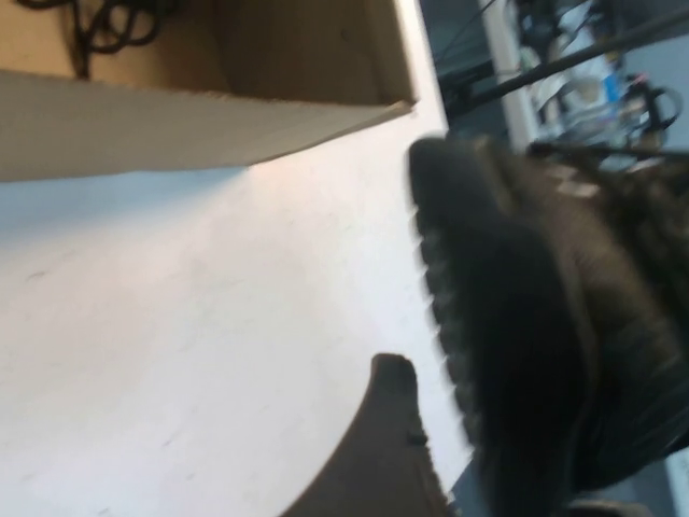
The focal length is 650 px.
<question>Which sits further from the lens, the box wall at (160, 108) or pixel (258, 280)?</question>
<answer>Pixel (258, 280) is deeper.</answer>
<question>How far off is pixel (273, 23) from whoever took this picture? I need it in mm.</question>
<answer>Looks like 408 mm.</answer>
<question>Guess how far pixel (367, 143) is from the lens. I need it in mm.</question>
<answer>Around 586 mm.</answer>
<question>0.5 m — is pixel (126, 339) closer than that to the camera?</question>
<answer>yes</answer>
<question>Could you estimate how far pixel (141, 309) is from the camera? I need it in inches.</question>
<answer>The camera is 13.2 in from pixel (141, 309).</answer>
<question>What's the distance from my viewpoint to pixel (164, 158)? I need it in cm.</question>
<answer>It's 32.1 cm away.</answer>
